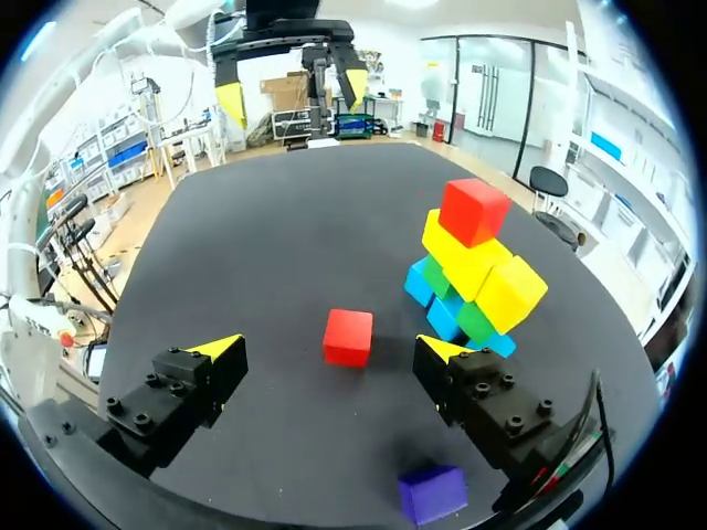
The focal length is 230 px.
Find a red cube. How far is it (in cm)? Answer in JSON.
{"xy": [349, 328], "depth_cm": 15.0}
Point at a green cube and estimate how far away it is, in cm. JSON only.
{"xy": [472, 320], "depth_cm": 13.3}
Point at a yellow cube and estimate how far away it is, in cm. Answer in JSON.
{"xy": [512, 292], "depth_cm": 9.6}
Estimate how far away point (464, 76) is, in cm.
277.9
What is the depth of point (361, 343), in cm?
14.1
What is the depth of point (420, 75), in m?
3.494
